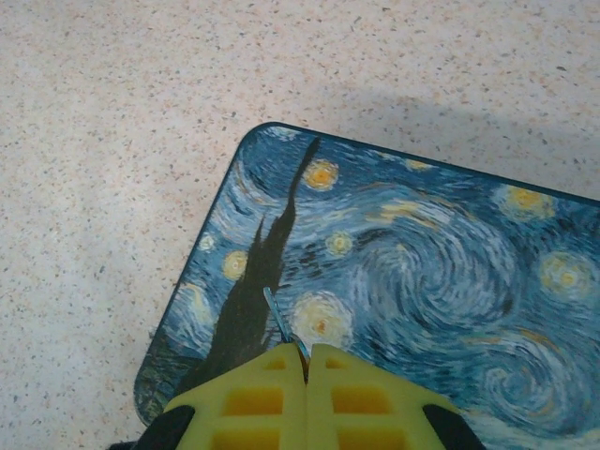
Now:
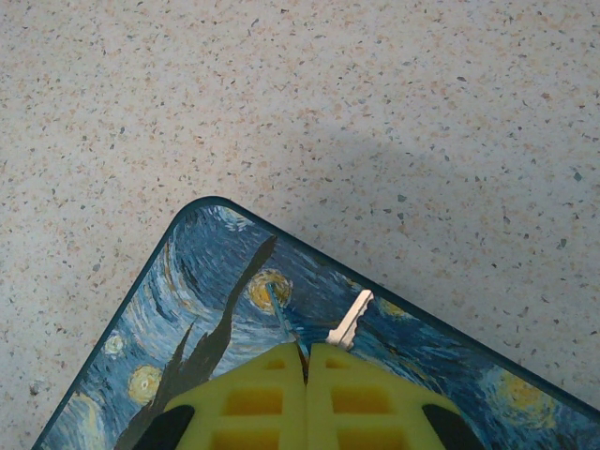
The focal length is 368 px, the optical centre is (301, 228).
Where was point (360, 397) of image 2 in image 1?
on the gripper
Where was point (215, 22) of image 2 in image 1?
[319, 20]
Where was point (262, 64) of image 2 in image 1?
[363, 56]
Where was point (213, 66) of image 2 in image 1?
[317, 58]
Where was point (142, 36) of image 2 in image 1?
[253, 33]
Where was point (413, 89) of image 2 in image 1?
[512, 78]
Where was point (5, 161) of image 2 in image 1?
[130, 140]
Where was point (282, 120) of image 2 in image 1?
[383, 106]
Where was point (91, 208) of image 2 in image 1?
[204, 181]
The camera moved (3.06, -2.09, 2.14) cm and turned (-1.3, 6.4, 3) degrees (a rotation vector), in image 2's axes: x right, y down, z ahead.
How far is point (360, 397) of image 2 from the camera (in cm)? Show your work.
Match in image 1: it moves with the camera, so can't triangulate
Depth by eye ≈ 7.3 cm
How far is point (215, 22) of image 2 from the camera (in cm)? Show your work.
Match in image 1: (319, 20)
Lens distortion: small
With the camera's turn undone = (319, 20) rotated by (1.3, -6.4, -3) degrees = (267, 9)
Shift in x = 267 − 215 = 52 px
Pixels from centre = 267 − 301 = -34 px
Depth = (focal length × move right − pixels from centre × move ahead) ÷ shift = (368 × 3.06 − (-34) × 2.14) ÷ 52 = (1126.08 − (-72.76)) ÷ 52 = 1198.84 ÷ 52 = 23.1 cm
